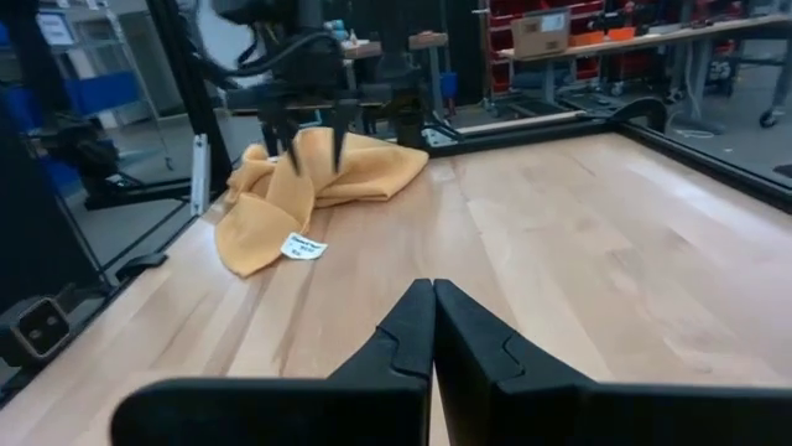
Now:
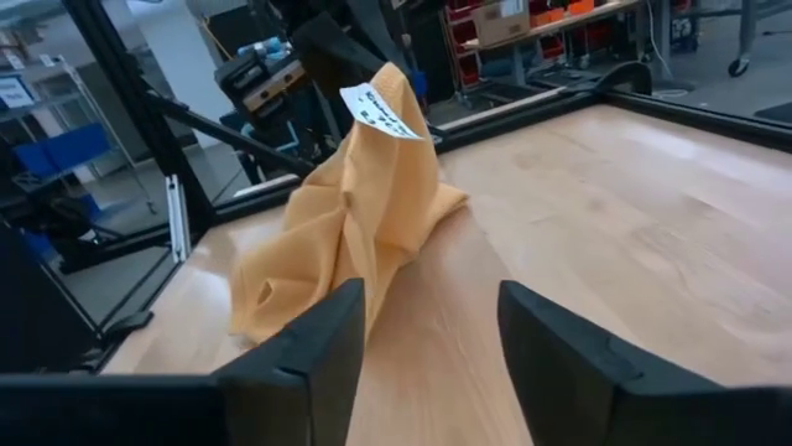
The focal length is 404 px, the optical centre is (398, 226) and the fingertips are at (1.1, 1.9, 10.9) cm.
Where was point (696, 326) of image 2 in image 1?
[643, 339]
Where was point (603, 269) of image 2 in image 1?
[577, 280]
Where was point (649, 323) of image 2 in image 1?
[604, 332]
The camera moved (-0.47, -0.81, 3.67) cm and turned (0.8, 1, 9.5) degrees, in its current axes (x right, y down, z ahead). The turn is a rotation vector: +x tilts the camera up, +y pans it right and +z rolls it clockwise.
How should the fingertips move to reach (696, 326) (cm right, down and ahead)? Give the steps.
Same point in image 1: (643, 339)
Lens distortion: small
Without the rotation = (643, 339) rotated by (-0.8, -1, -9.5) degrees = (650, 303)
Disparity in x = 650 - 696 = -46 px
Pixels from centre = 650 - 398 = 252 px
Depth = (focal length * move right - pixels from centre * move ahead) / disparity = (404 * (-0.47) - 252 * 3.67) / (-46) = (-189.88 - 924.84) / (-46) = -1114.72 / (-46) = 24.2 cm
Right of the camera ≈ 18.1 cm
Down from the camera ≈ 6.1 cm
From the fingertips = (right, down, depth) - fingertips = (18.1, 6.1, 24.2) - (1.1, 1.9, 10.9) = (17.0, 4.2, 13.3) cm
Is that point where the fingertips would close? no
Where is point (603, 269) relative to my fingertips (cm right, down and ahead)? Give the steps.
Same point in image 1: (577, 280)
Lens distortion: small
Without the rotation = (577, 280) rotated by (-0.8, -1, -9.5) degrees = (576, 256)
Disparity in x = 576 - 603 = -27 px
Pixels from centre = 576 - 398 = 178 px
Depth = (focal length * move right - pixels from centre * move ahead) / disparity = (404 * (-0.47) - 178 * 3.67) / (-27) = (-189.88 - 653.26) / (-27) = -843.14 / (-27) = 31.2 cm
Right of the camera ≈ 16.0 cm
Down from the camera ≈ 3.3 cm
From the fingertips = (right, down, depth) - fingertips = (16.0, 3.3, 31.2) - (1.1, 1.9, 10.9) = (14.9, 1.4, 20.3) cm
Is that point where the fingertips would close? no
